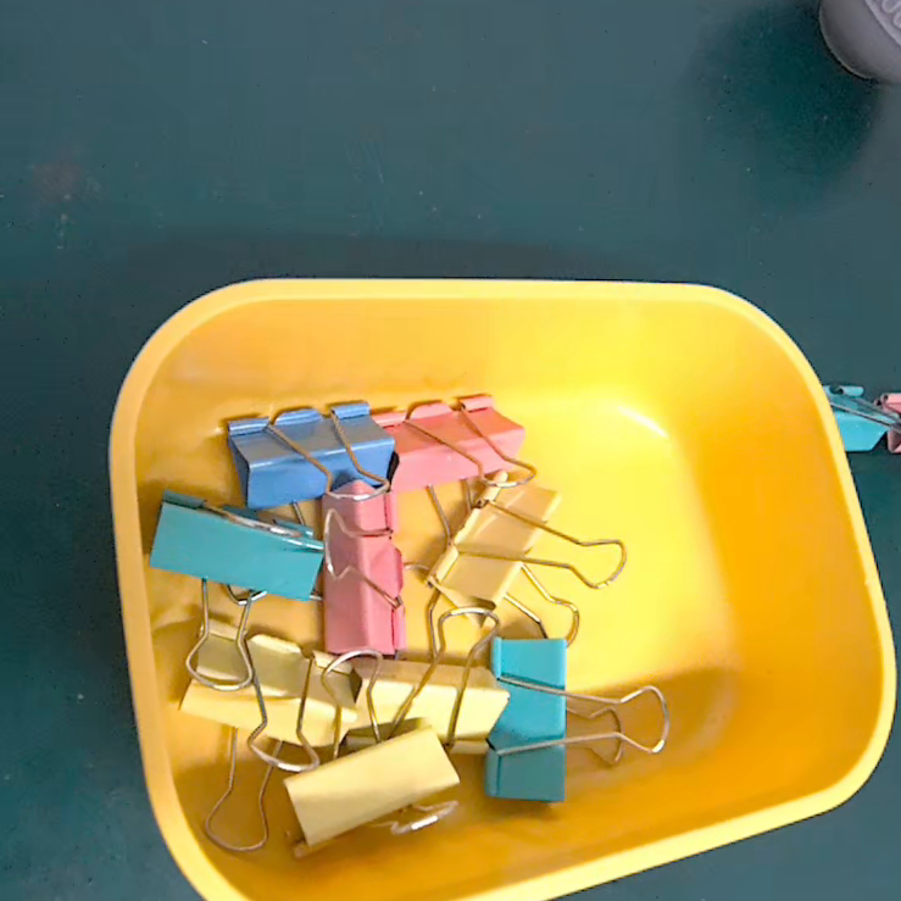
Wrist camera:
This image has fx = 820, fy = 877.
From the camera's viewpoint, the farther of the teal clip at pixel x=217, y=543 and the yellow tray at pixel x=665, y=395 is the yellow tray.
